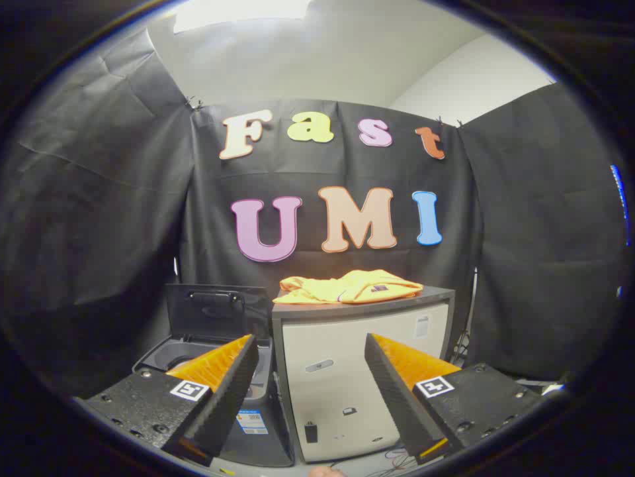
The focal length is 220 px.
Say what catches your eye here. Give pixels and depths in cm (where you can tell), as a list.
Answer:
- yellow garment (348, 286)
- pale cabinet (350, 384): 35.2 cm
- dark top-loading washing machine (257, 430)

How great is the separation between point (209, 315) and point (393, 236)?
81.5 cm

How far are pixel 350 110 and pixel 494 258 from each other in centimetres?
121.5

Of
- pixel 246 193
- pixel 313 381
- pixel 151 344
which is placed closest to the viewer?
pixel 313 381

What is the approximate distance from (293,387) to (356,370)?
5.33 inches

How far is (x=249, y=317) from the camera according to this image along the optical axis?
610 mm

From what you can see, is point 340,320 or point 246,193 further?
point 246,193

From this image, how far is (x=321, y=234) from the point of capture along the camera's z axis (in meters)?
0.89

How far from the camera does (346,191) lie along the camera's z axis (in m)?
0.91

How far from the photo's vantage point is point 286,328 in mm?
347

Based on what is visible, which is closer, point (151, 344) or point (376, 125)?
point (151, 344)

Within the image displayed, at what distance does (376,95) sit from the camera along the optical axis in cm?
156.2

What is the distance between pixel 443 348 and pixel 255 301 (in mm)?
546

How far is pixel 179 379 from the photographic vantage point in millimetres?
60

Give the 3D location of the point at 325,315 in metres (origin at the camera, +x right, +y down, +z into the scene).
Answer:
(0.014, 0.151, 0.354)

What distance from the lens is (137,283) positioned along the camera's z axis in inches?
21.17

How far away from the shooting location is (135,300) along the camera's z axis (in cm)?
51.7

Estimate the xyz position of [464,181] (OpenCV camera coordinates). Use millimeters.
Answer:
(840, -382, 997)
